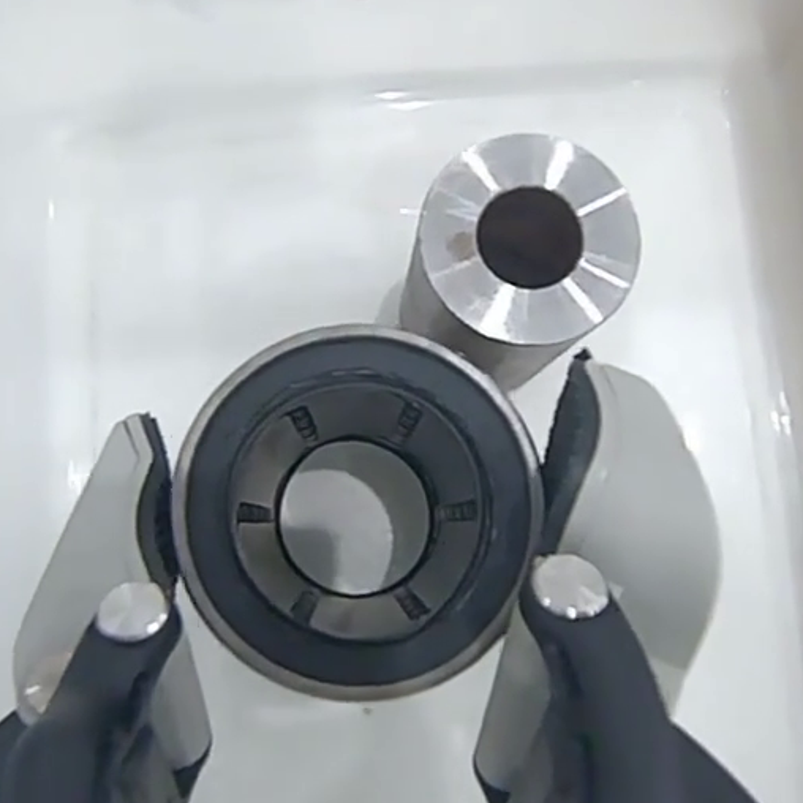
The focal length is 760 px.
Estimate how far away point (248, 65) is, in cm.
17.6
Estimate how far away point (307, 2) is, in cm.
15.4
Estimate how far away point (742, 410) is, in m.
0.18
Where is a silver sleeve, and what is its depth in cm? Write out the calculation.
Position in the image: (528, 258)
Edges: (424, 198), (615, 309)
Size in pixels = √((615 − 424)² + (309 − 198)²) = 221 px
True size ≈ 3.8 cm
Distance from the camera = focal length × true size ÷ size in pixels = 760 × 3.8 ÷ 221 = 13.1 cm
